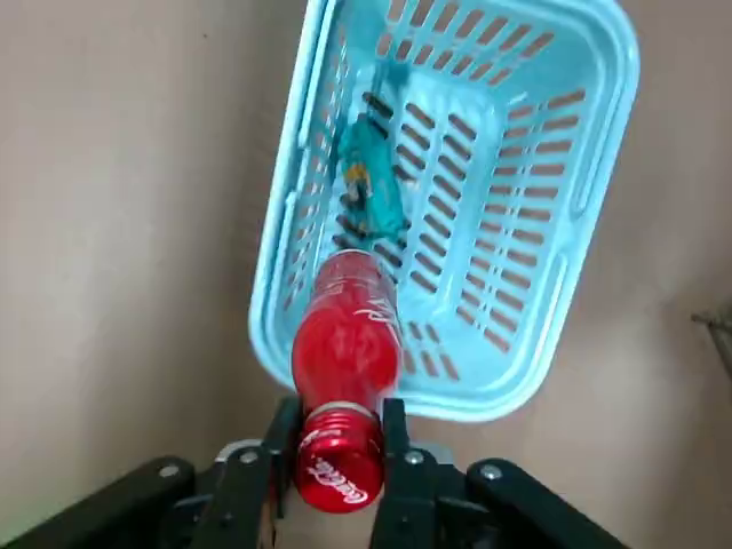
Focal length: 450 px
From the camera, the cola located at <345, 344> is more distant than the point at <475, 530> by 84 millimetres.
As for the point at <621, 58> and the point at <397, 160>, the farther away is the point at <397, 160>.
When the point at <287, 317> and the point at <37, 215> are compared by distance to the camera, the closer is the point at <287, 317>.
